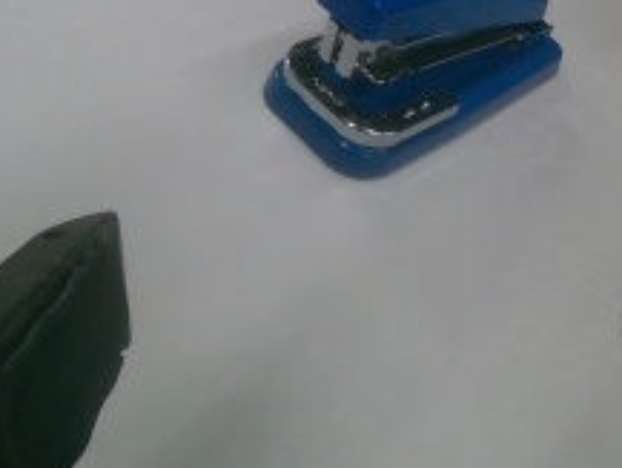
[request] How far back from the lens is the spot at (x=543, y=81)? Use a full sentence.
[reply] From the viewpoint of this photo, the spot at (x=543, y=81) is 26.3 cm away.
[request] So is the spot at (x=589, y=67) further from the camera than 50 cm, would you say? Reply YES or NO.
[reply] NO
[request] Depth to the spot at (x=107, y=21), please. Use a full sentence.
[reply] Seen from the camera, the spot at (x=107, y=21) lies at a depth of 22.9 cm.
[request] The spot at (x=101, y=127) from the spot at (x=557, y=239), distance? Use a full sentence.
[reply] Taking depth into account, the spot at (x=101, y=127) and the spot at (x=557, y=239) are 15.5 cm apart.
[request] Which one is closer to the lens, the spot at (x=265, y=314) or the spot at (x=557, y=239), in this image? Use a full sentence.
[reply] Weighing the spot at (x=265, y=314) against the spot at (x=557, y=239) for camera distance, the nearer is the spot at (x=265, y=314).
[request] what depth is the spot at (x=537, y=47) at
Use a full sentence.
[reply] The spot at (x=537, y=47) has a depth from the camera of 26.0 cm.
